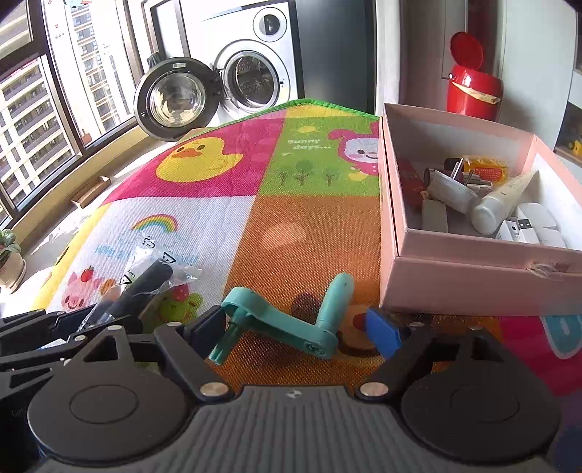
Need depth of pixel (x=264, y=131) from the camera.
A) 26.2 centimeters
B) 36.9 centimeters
B)

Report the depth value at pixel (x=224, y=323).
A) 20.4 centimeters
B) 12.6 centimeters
B)

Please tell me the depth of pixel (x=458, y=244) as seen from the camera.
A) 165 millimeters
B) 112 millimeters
B)

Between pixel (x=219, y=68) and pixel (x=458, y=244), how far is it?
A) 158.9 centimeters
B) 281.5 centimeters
A)

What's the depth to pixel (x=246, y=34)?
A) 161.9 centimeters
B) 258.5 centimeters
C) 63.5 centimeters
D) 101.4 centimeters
D)

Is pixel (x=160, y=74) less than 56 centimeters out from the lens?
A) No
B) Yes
A)

